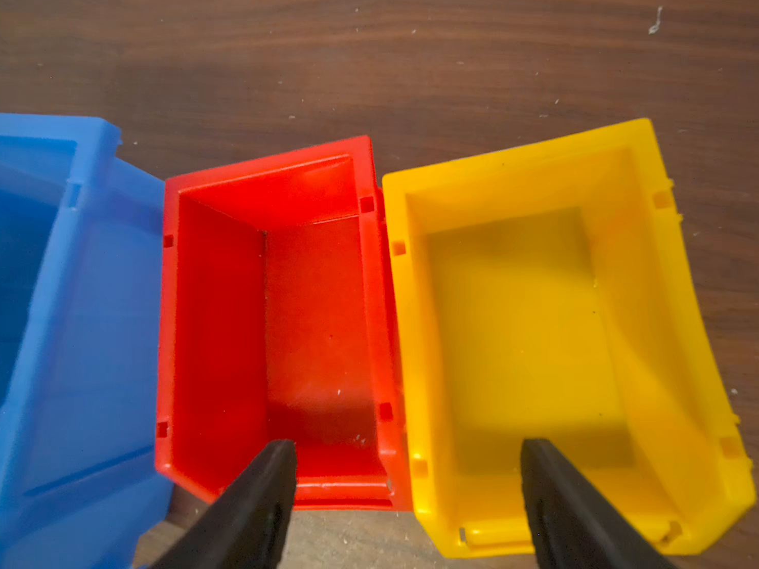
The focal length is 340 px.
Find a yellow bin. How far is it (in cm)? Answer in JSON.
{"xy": [553, 331], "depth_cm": 21.4}
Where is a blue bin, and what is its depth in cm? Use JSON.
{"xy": [25, 222], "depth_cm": 24.9}
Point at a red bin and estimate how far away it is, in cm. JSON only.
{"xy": [281, 355], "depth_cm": 24.5}
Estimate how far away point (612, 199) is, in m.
0.18
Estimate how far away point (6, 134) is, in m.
0.17
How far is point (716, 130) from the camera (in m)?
0.22
